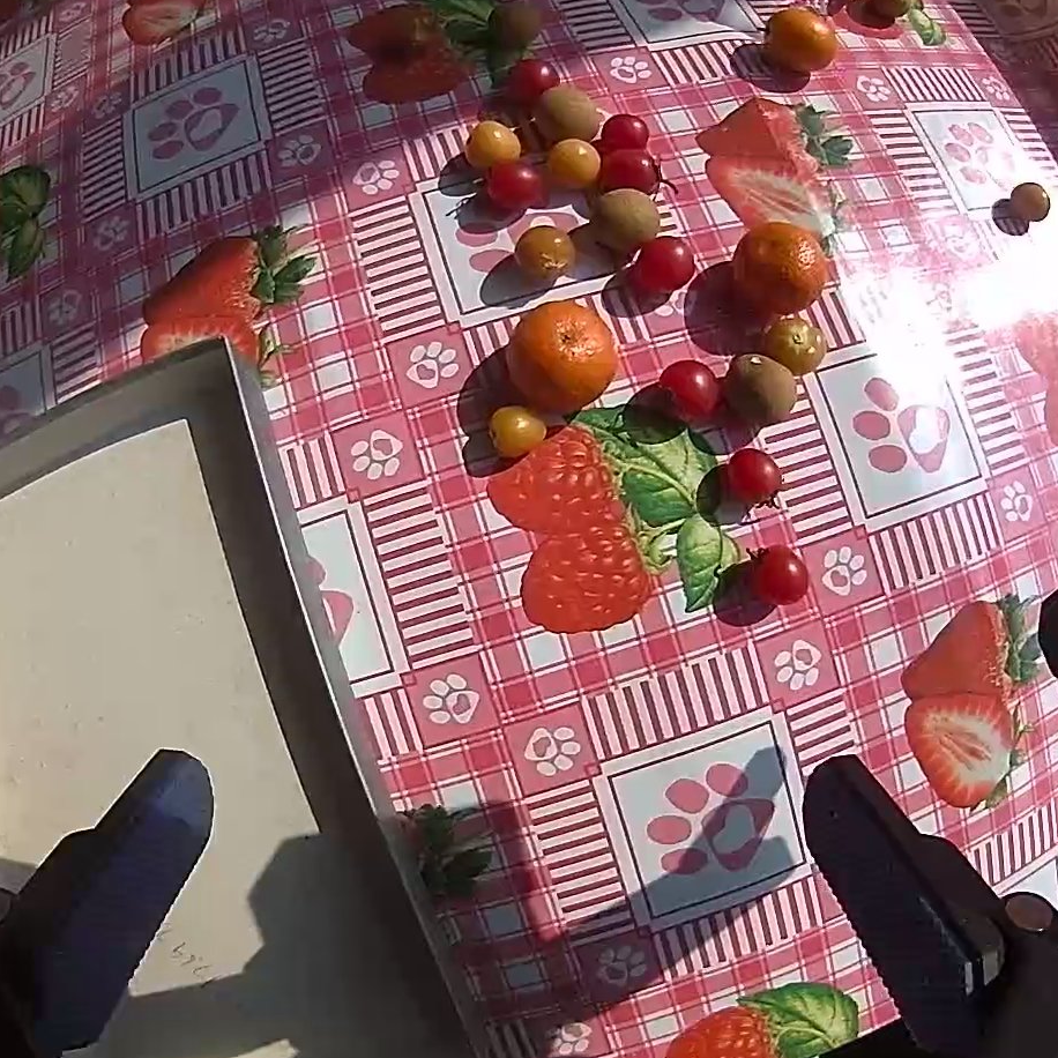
Q1. How wide is the tangerine near (561, 354) where the fingers would close on it?
1: 22 mm
2: 39 mm
3: 132 mm
4: 72 mm
A1. 2: 39 mm

Q2. Give me the direct distance from the tangerine near (561, 354) to the white rectangular tray near (94, 688).
1: 229 mm
2: 108 mm
3: 487 mm
4: 51 mm
A2. 1: 229 mm

Q3. Can you tell how far the tangerine near (561, 354) is from the camera?
1: 146 mm
2: 236 mm
3: 382 mm
A3. 2: 236 mm

